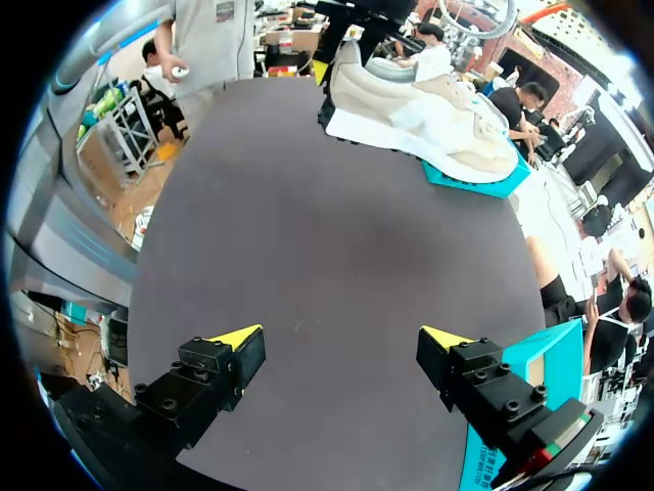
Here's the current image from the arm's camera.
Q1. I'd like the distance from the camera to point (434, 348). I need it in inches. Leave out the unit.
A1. 3.6

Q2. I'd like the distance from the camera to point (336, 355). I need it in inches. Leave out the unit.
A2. 11.6

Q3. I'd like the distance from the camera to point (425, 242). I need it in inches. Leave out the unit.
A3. 15.8

